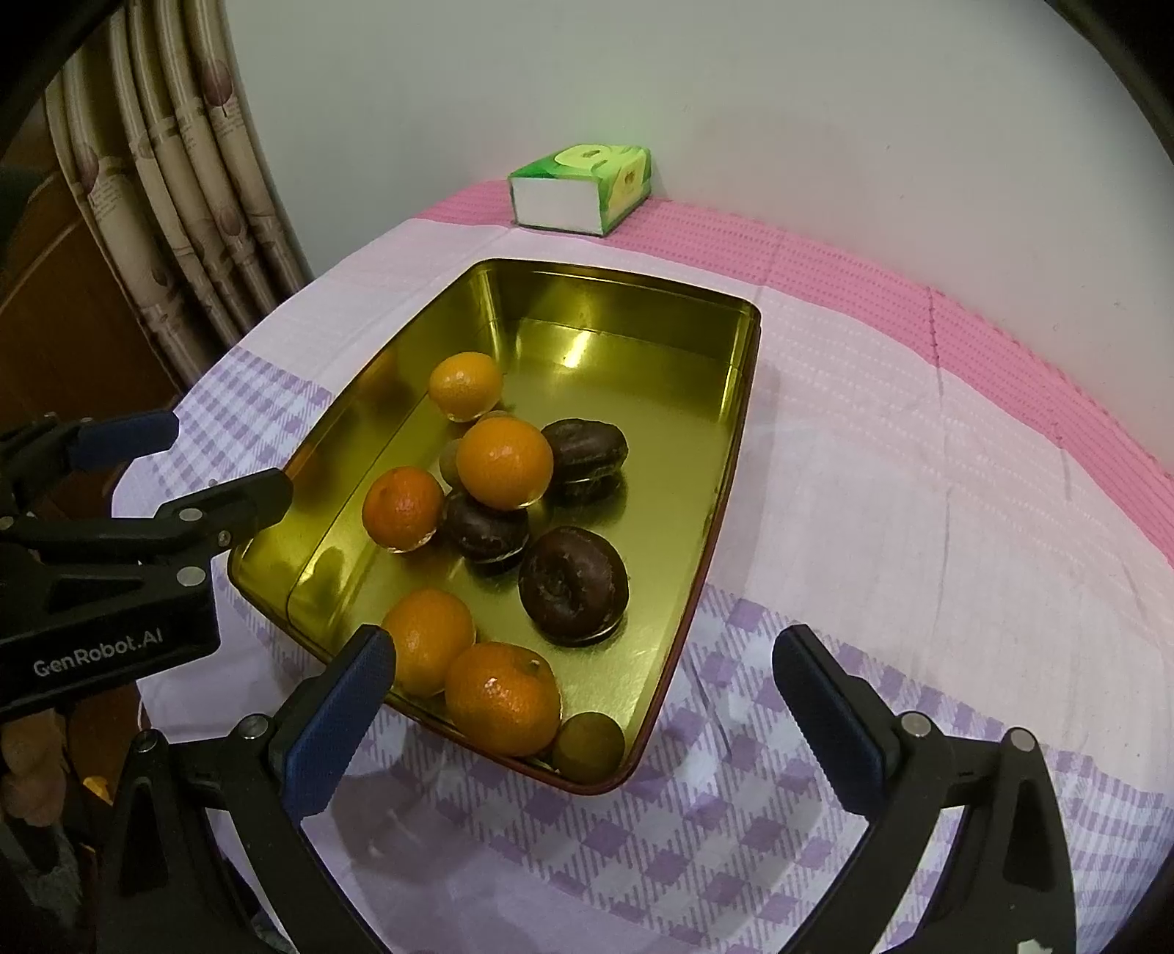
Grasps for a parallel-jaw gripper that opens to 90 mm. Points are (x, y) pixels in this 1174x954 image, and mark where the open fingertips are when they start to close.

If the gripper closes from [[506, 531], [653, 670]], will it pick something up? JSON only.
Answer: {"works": false, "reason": "blocked"}

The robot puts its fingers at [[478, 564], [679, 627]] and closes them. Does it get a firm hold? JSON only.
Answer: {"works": false, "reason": "blocked"}

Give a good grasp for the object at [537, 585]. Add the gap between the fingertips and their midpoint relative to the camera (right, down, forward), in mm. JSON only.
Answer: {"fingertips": [[490, 666], [649, 529]], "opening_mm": 84, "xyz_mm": [-4, 37, 171]}

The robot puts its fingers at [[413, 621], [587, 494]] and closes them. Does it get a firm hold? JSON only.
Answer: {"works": false, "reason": "slips"}

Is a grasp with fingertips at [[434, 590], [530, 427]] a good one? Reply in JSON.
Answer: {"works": true}

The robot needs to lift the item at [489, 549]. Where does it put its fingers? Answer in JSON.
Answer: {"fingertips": [[387, 578], [558, 462]]}

